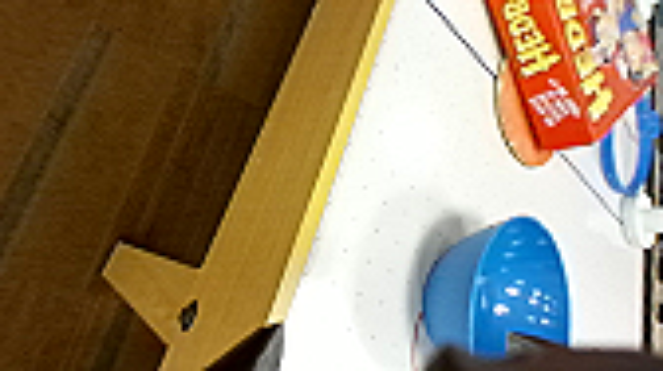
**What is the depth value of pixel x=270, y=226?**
The range from the camera to pixel x=270, y=226 is 25.6 cm.

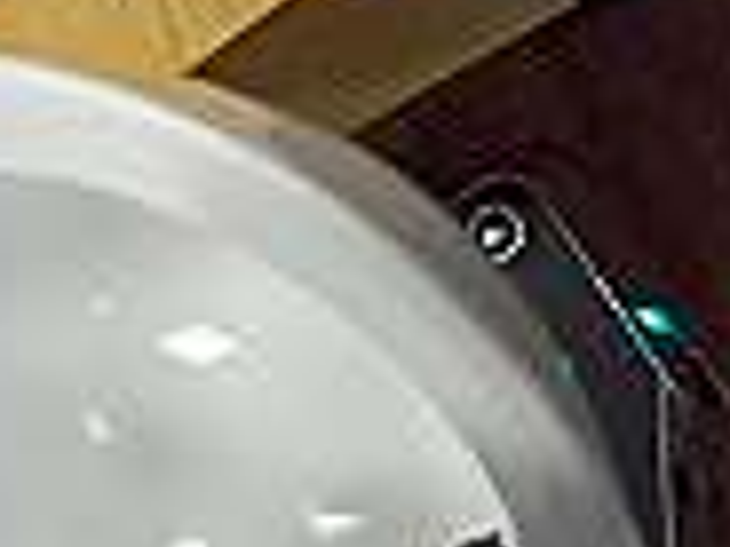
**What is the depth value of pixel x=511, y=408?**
The range from the camera to pixel x=511, y=408 is 12.1 cm.

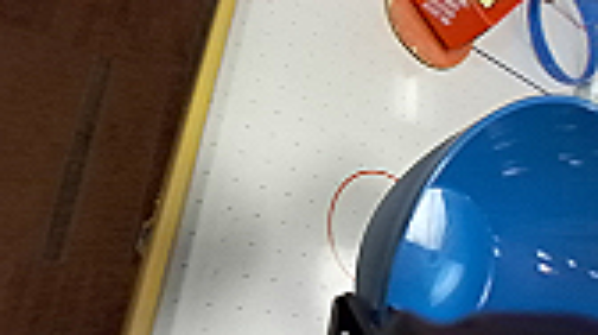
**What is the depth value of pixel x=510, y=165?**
The range from the camera to pixel x=510, y=165 is 16.1 cm.

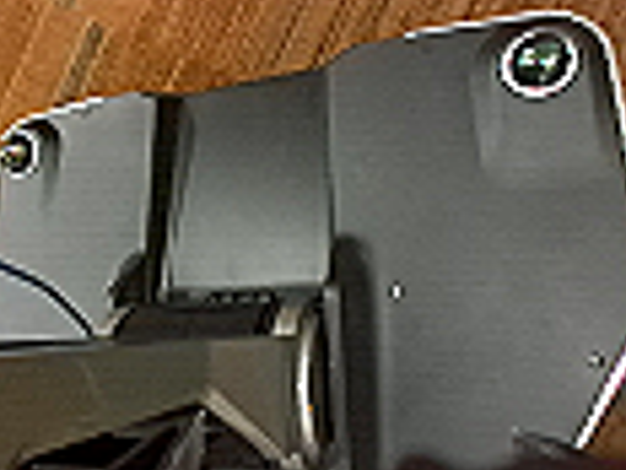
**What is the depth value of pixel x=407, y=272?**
The range from the camera to pixel x=407, y=272 is 40.2 cm.

